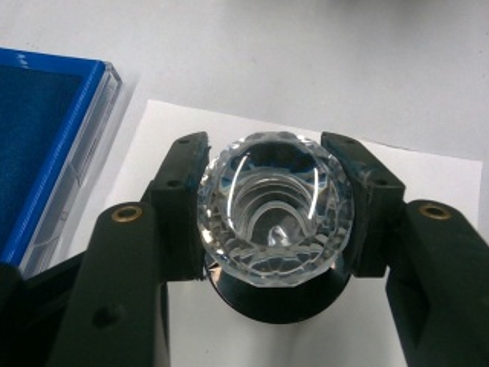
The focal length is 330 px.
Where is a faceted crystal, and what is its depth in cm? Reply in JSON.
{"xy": [275, 202], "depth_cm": 9.9}
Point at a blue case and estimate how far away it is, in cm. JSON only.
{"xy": [12, 110], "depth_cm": 14.4}
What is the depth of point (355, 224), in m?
0.090
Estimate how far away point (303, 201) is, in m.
0.097
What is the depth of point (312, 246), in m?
0.089
